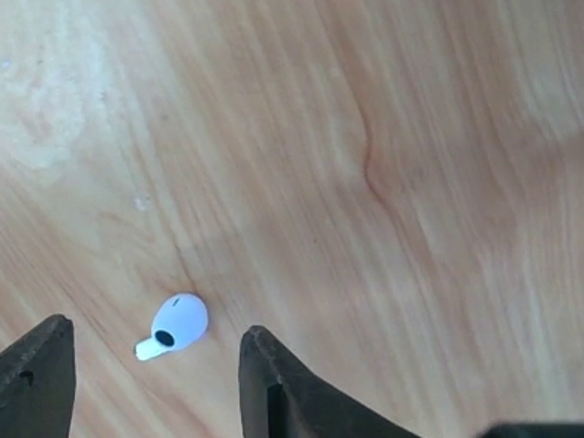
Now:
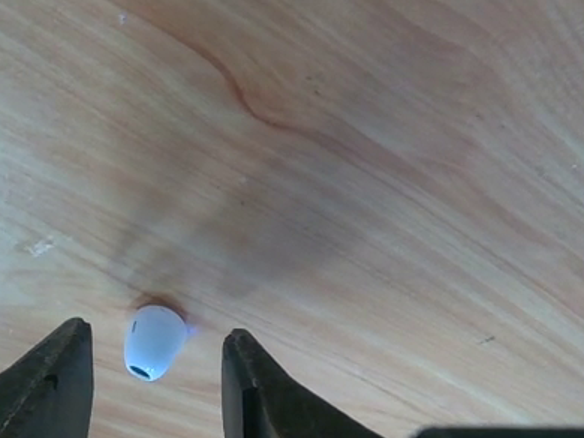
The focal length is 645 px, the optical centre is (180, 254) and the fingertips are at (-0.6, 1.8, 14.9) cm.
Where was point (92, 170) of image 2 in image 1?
[234, 160]
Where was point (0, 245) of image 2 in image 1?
[119, 185]
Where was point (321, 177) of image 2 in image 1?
[376, 245]
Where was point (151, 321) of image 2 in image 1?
[182, 306]
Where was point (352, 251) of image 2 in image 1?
[359, 313]
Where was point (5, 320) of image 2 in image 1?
[61, 255]
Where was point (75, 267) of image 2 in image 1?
[158, 233]
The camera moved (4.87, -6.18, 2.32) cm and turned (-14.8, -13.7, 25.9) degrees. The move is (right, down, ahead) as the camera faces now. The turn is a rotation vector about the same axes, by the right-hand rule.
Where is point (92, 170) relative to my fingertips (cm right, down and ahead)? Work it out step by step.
Match in image 1: (234, 160)
Lens distortion: small
With the camera's turn undone = (234, 160) rotated by (14.8, 13.7, -25.9) degrees = (308, -78)
Parallax in y = -78 − 170 = -248 px
Pixels from centre = -78 − 254 = -332 px
Depth = (focal length × move down − pixels from centre × move ahead) / parallax = (645 × (-6.18) − (-332) × 2.32) / (-248) = (-3986.1 − (-770.24)) / (-248) = -3215.86 / (-248) = 13.0 cm
Right of the camera = (x − centre x) × depth / focal length = (92 − 180) × 13.0 / 645 = -1.8 cm
Down from the camera = (y − centre y) × depth / focal length = (170 − 254) × 13.0 / 645 = -1.7 cm
From the fingertips = (right, down, depth) − fingertips = (-1.8, -1.7, 13.0) − (-0.6, 1.8, 14.9) = (-1.2, -3.5, -1.9) cm
Between the fingers? no
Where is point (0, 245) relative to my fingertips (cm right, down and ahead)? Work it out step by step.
Match in image 1: (119, 185)
Lens distortion: small
With the camera's turn undone = (119, 185) rotated by (14.8, 13.7, -25.9) degrees = (206, 14)
Parallax in y = 14 − 245 = -231 px
Pixels from centre = 14 − 254 = -240 px
Depth = (focal length × move down − pixels from centre × move ahead) / parallax = (645 × (-6.18) − (-240) × 2.32) / (-231) = (-3986.1 − (-556.8)) / (-231) = -3429.3 / (-231) = 14.8 cm
Right of the camera = (x − centre x) × depth / focal length = (0 − 180) × 14.8 / 645 = -4.1 cm
Down from the camera = (y − centre y) × depth / focal length = (245 − 254) × 14.8 / 645 = -0.2 cm
From the fingertips = (right, down, depth) − fingertips = (-4.1, -0.2, 14.8) − (-0.6, 1.8, 14.9) = (-3.5, -2.0, -0.1) cm
Between the fingers? maybe
